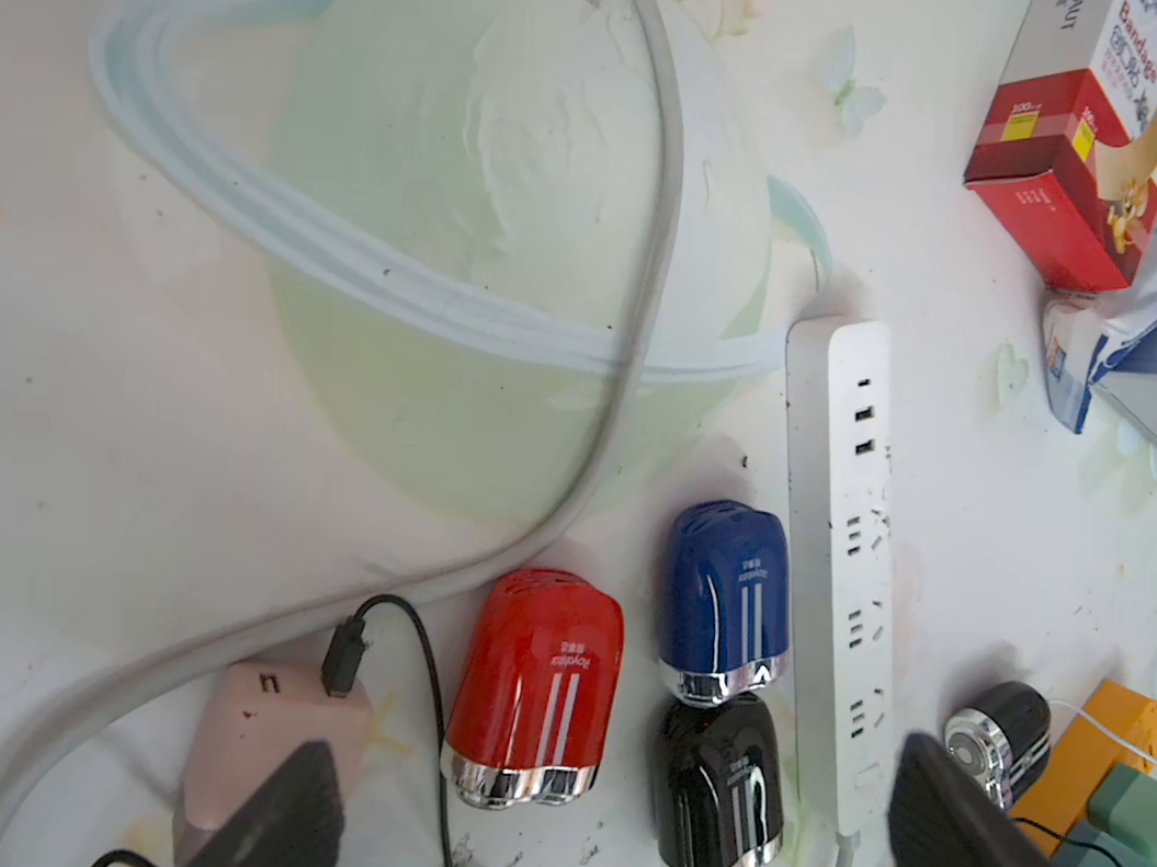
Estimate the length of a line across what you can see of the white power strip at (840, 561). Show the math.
Physical span ≈ 22.3 cm
Edge pixels: (837, 317), (844, 835)
Span in pixels = √((844 - 837)² + (835 - 317)²) = 518 px
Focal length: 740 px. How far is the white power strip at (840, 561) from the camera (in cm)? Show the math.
Depth = focal length × physical span / span in pixels = 740 × 22.3 / 518 = 31.9 cm
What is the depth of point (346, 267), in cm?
22.4
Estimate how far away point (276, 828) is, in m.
0.08
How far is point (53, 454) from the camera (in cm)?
19.0
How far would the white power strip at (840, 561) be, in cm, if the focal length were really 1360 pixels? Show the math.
Depth = focal length × physical span / span in pixels = 1360 × 22.3 / 518 = 58.5 cm
